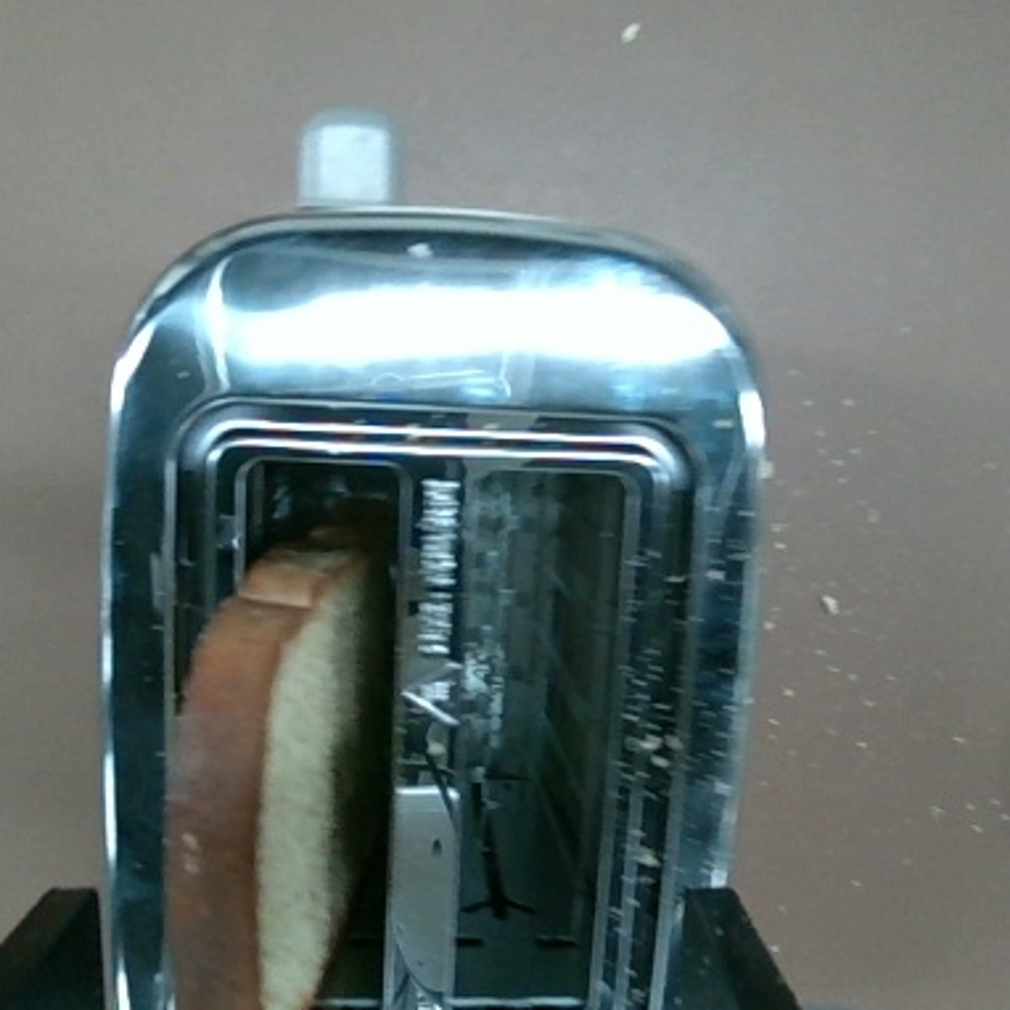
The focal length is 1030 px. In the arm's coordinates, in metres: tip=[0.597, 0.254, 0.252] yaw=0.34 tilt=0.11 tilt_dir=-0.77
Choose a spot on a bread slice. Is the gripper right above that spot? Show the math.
Bread slice: at (281, 810)
Where the gripper would land: (397, 732)
Offset right in the image ≈ -0.023 m
Offset up in the image ≈ -0.002 m
Image right, in the arm's axes = (cos(yaw), sin(yaw)) = (cos(0.34), sin(0.34)) = (0.943, 0.333)
Image up, in the arm's axes = (-sin(yaw), cos(yaw)) = (-0.333, 0.943)
Move = offset right × image right + offset up × image up = -0.023 × (0.943, 0.333) + (-0.002) × (-0.333, 0.943) = (-0.021, -0.010) m
New position = tip + move = (0.597, 0.254) + (-0.021, -0.010) = (0.576, 0.244) m
Length of the move = √((-0.021)² + (-0.010)²) = 0.023 m
Lined up (within 0.02 m)? 0.023 ≥ 0.02, so no
